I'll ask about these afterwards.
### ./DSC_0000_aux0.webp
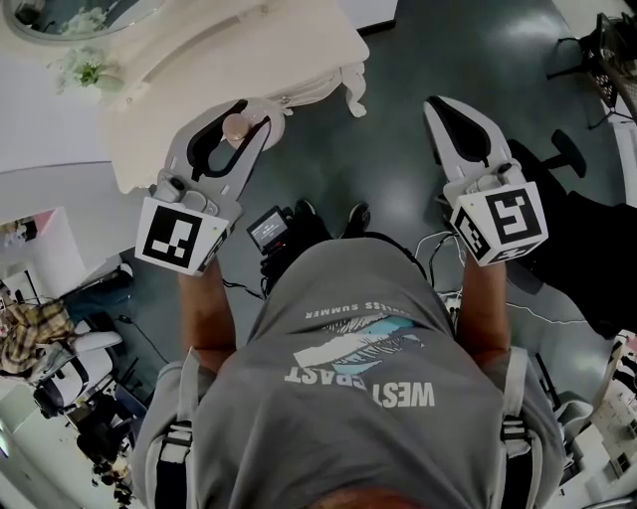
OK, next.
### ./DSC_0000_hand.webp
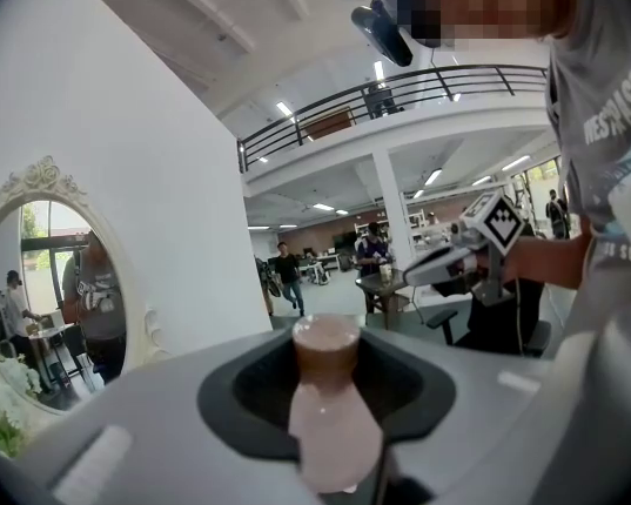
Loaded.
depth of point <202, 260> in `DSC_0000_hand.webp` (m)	0.71
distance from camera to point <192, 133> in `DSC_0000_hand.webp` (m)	0.68
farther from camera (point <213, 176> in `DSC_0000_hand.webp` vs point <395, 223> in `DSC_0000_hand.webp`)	point <395, 223> in `DSC_0000_hand.webp`
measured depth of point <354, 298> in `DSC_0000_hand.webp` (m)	4.01
